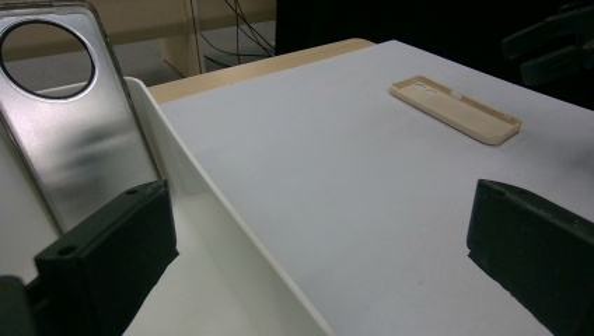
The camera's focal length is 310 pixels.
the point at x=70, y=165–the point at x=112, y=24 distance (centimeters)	146.0
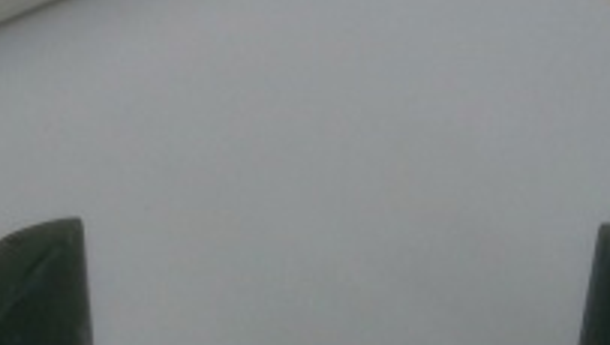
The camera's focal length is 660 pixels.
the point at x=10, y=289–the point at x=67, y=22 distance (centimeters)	29.2
